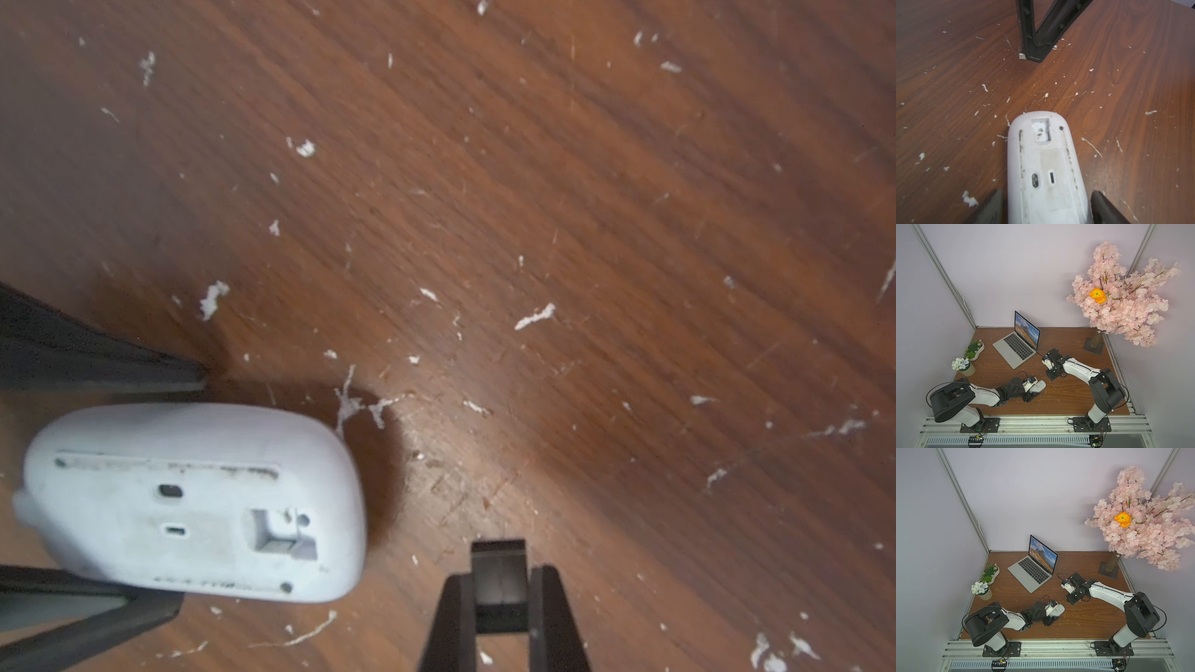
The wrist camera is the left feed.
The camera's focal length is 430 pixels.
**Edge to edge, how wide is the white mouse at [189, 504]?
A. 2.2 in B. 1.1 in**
A. 2.2 in

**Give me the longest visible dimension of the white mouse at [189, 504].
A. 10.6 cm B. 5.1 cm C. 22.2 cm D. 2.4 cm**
A. 10.6 cm

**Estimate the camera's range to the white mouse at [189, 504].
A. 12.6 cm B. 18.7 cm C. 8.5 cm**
A. 12.6 cm

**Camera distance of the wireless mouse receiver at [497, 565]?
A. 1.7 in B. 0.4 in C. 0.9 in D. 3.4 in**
D. 3.4 in

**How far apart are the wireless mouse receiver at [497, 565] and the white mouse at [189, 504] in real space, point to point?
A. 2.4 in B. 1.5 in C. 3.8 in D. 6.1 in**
C. 3.8 in

